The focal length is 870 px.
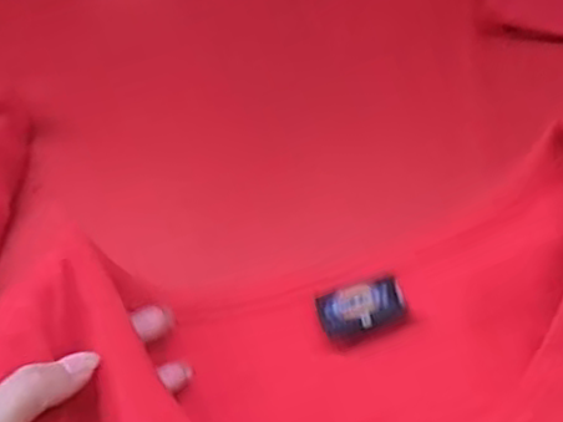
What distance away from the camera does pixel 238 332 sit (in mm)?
407

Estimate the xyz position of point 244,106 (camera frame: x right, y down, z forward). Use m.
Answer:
(-0.027, -0.077, 0.650)

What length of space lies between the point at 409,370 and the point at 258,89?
32.3cm

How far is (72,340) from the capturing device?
1.228 ft

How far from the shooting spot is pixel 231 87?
663mm

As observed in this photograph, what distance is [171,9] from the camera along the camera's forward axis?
0.711 metres

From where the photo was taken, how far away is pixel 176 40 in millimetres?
695

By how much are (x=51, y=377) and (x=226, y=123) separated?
324 millimetres

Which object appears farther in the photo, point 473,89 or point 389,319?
point 473,89

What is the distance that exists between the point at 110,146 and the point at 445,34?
256 millimetres

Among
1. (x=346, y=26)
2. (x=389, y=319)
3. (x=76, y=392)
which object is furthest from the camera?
(x=346, y=26)

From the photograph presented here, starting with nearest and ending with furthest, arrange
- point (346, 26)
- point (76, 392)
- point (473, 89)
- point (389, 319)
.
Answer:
point (76, 392)
point (389, 319)
point (473, 89)
point (346, 26)

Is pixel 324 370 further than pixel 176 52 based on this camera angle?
No

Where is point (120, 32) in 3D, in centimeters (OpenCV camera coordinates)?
(-12.8, -14.1, 70.1)

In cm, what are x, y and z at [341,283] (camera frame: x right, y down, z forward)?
(2.9, 3.5, 42.0)

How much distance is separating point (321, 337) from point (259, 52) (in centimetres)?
33.3

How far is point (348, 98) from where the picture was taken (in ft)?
2.090

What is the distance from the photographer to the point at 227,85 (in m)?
0.666

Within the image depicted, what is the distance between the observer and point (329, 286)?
422mm

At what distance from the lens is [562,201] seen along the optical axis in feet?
1.335

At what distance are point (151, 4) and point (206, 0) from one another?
0.146ft

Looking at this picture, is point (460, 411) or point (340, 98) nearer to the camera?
point (460, 411)
